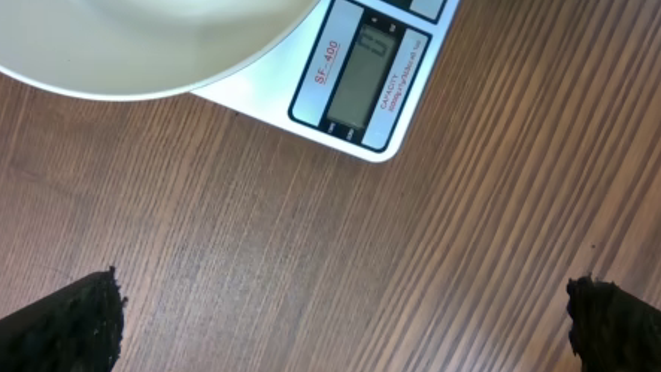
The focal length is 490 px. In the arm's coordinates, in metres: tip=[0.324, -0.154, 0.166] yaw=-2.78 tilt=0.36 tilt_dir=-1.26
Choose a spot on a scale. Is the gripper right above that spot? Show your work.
Scale: pixel (334, 85)
Going straight down, the gripper lands at: (351, 160)
Gap right in the picture ~ -0.009 m
Gap up in the picture ~ 0.042 m
Picture right, in the arm's axes = (cos(yaw), sin(yaw)) = (cos(-2.78), sin(-2.78)) = (-0.935, -0.354)
Picture up, in the arm's axes = (-sin(yaw), cos(yaw)) = (0.354, -0.935)
Move = gap right * picture right + gap up * picture up = -0.009 * (-0.935, -0.354) + 0.042 * (0.354, -0.935) = (0.023, -0.036) m
Goal = tip + move = (0.324, -0.154) + (0.023, -0.036) = (0.347, -0.190) m
Length of the move = sqrt(0.023**2 + (-0.036)**2) = 0.043 m
Lined up (within 0.02 m)? 0.043 >= 0.02, so no
